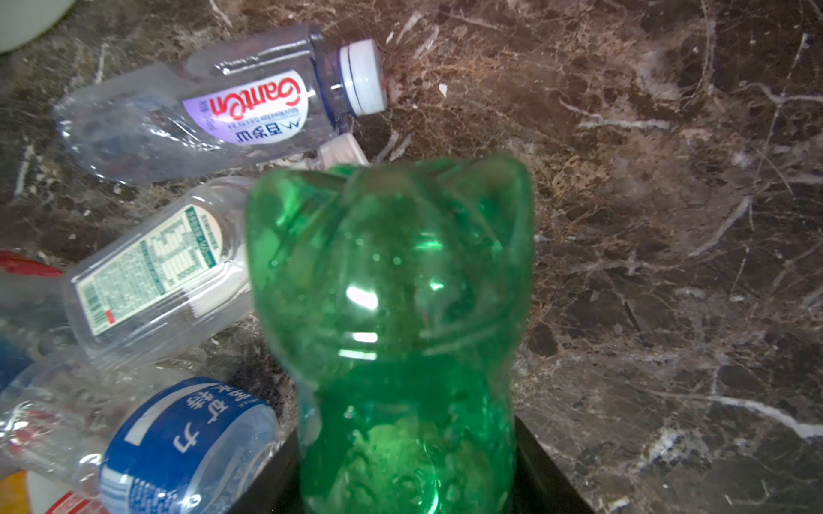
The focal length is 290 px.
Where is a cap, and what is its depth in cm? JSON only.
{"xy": [361, 68], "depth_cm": 14.5}
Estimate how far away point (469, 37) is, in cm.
18.1
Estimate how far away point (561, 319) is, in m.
0.165
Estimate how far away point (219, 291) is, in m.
0.137
